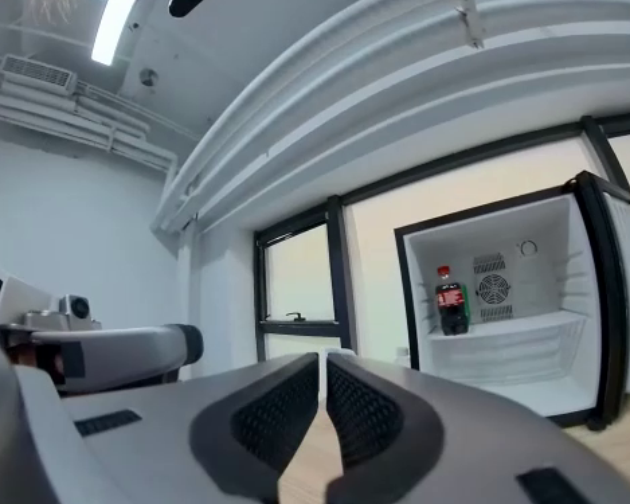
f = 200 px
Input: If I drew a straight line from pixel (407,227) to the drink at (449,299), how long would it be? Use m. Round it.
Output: I'd say 0.2 m.
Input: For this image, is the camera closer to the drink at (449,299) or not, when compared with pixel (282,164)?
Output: yes
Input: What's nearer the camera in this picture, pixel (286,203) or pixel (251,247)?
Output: It's pixel (286,203).
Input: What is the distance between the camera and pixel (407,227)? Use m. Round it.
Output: The depth is 0.4 m.
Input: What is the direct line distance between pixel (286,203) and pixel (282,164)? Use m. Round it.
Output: Straight line: 0.3 m.
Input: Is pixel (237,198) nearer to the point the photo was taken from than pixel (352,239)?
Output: no
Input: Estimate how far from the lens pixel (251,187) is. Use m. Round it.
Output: Approximately 1.6 m.
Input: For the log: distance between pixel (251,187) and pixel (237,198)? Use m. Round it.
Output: Straight line: 0.2 m.
